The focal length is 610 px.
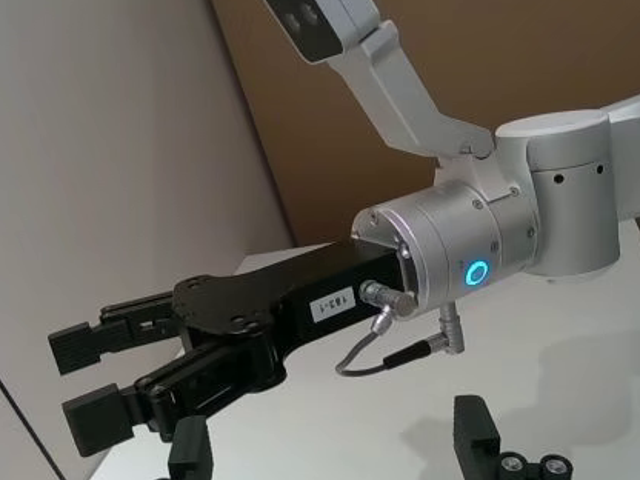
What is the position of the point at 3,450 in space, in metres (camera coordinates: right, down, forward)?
(-0.265, 0.176, 0.498)

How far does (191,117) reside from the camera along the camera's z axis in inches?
32.97

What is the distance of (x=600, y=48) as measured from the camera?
2.377 ft

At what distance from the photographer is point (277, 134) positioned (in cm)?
93.3

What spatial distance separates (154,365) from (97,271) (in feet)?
0.434

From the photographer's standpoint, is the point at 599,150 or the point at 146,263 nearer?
the point at 599,150

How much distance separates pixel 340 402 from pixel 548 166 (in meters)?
0.319

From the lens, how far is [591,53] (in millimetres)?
730

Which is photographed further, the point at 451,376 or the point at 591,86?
the point at 591,86

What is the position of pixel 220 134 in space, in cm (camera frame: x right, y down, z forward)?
(-14.9, -15.8, 90.5)

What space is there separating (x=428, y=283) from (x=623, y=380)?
288 mm

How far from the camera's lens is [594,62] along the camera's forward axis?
0.734 m

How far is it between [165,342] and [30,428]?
0.204 metres

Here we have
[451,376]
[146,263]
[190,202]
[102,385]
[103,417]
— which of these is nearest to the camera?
[103,417]

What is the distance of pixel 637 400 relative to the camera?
456 millimetres

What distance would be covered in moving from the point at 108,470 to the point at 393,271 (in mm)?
426

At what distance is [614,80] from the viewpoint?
735 mm

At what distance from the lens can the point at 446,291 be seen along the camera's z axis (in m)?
0.286

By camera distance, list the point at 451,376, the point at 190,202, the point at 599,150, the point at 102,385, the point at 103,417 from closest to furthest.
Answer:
1. the point at 103,417
2. the point at 599,150
3. the point at 451,376
4. the point at 102,385
5. the point at 190,202

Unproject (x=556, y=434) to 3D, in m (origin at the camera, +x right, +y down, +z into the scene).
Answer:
(0.174, 0.143, 0.449)

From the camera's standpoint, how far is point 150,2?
30.73 inches

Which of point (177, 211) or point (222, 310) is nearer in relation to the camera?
point (222, 310)

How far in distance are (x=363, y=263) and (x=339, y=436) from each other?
0.935 feet
